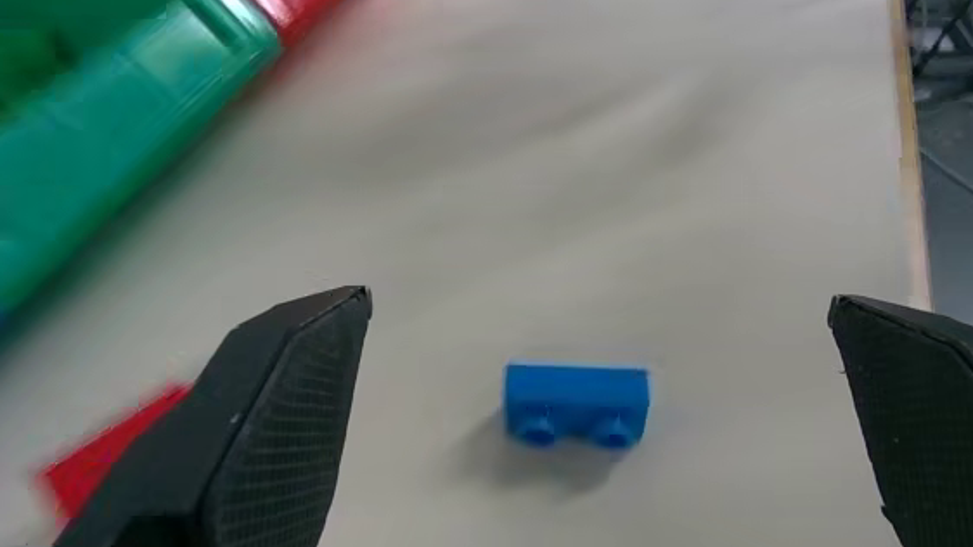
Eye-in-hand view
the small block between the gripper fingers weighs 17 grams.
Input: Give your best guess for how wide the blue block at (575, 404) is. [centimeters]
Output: My estimate is 1.7 centimetres.
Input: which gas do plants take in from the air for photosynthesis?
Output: carbon dioxide
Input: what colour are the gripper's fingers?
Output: the gripper's fingers are black.
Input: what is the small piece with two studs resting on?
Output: a pale tabletop
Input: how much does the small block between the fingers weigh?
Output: the small block weighs 17 grams.
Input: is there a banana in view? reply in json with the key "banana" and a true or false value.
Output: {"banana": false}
